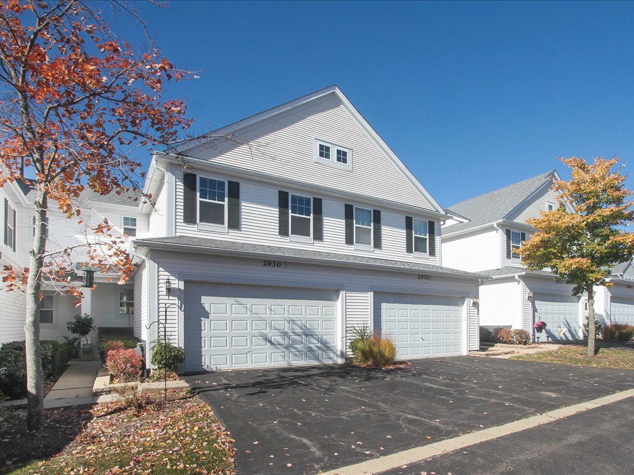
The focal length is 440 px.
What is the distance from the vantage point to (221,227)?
13458 mm

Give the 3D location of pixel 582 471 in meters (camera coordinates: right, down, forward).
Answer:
(3.34, 2.95, 5.56)

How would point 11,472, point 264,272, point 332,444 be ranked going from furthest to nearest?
point 264,272 → point 332,444 → point 11,472

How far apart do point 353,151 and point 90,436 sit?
531 inches

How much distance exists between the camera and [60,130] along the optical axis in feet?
24.1

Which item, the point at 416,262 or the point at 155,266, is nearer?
the point at 155,266

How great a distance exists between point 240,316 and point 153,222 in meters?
6.86

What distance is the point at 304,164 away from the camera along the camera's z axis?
51.6 ft

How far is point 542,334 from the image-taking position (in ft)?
76.8

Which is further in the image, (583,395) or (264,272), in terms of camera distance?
(264,272)

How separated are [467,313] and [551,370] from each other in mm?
4644

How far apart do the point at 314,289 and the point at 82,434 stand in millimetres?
8357

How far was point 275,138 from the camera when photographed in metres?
15.4

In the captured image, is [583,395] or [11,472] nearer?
[11,472]

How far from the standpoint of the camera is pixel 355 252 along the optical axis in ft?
53.6

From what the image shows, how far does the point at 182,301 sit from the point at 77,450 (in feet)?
18.7

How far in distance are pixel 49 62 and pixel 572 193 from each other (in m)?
17.7

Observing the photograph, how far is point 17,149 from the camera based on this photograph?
23.2 ft

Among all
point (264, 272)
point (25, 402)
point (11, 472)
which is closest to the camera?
point (11, 472)

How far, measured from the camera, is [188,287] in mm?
11792

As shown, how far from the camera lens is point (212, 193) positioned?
13.5 metres

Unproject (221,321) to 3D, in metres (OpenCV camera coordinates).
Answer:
(-2.67, 2.35, 12.17)

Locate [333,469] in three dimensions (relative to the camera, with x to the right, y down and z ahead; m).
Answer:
(0.20, 2.91, 5.47)
